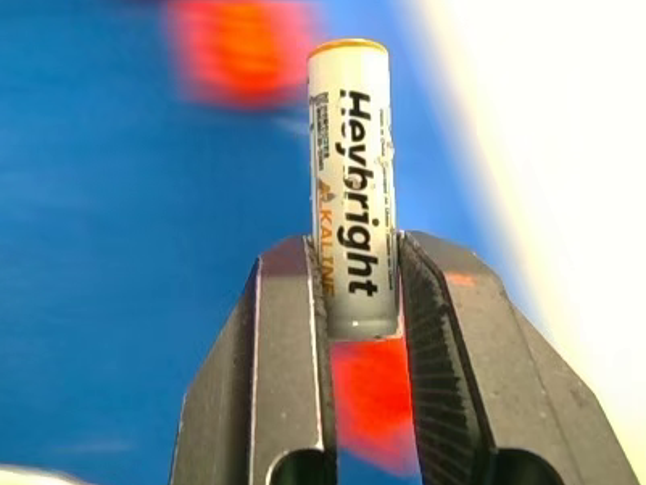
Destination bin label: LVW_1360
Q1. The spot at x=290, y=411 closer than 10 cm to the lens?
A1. Yes.

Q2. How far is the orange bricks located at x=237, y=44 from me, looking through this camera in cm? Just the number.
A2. 20.6

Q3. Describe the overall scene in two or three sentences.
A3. A dark gripper with two jaws is holding something upright between its tips. Behind it is a blurry blue surface with red-orange shapes on it. A bright white area fills the right side of the view.

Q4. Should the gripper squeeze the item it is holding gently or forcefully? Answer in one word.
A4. Gently

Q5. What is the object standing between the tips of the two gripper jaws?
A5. It is a white Heybright alkaline battery.

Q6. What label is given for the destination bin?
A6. LVW_1360

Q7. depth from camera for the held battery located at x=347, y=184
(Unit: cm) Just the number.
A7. 9.7

